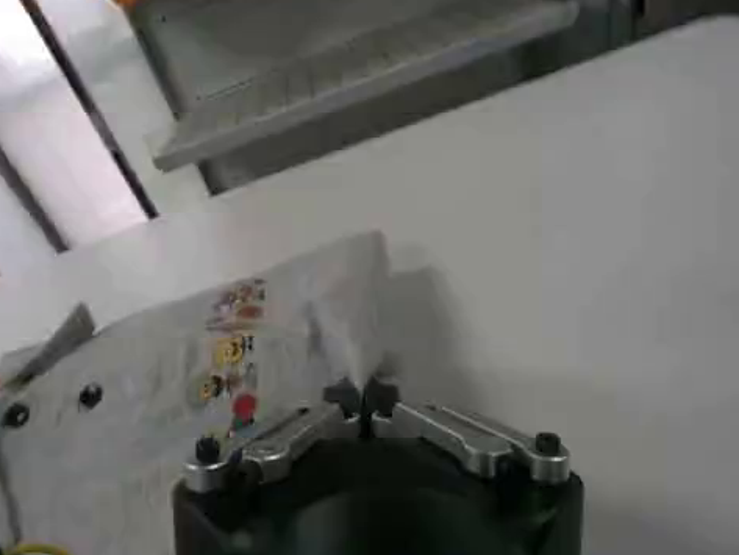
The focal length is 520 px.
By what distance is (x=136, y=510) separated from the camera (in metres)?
0.231

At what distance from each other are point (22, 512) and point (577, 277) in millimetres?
317

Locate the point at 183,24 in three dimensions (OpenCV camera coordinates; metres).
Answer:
(-0.470, -0.638, 1.288)

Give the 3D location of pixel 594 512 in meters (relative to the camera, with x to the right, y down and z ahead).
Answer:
(0.079, 0.082, 0.183)

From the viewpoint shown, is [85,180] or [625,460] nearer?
[625,460]

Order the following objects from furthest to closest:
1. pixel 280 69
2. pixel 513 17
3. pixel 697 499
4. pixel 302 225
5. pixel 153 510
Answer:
1. pixel 280 69
2. pixel 513 17
3. pixel 302 225
4. pixel 153 510
5. pixel 697 499

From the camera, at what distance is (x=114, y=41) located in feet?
4.828

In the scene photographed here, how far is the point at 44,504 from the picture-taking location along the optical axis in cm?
25.3

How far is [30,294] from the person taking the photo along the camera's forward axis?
20.25 inches

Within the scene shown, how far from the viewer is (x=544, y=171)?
394 mm

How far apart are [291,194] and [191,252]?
11.3 centimetres

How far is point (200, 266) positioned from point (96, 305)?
0.330ft

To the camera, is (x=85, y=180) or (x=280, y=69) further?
(x=85, y=180)

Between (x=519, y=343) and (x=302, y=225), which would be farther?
(x=302, y=225)

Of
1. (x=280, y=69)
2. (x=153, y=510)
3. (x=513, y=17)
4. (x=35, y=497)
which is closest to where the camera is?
(x=153, y=510)

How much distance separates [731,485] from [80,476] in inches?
11.25

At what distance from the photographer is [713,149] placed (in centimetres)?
35.0

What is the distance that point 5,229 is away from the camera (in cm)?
179.0

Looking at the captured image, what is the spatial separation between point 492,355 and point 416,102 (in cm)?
126.0

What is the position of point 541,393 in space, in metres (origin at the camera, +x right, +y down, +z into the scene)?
(0.076, 0.051, 0.231)

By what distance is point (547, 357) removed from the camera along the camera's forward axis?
0.247m

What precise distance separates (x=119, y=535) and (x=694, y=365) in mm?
260

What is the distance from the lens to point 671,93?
436mm
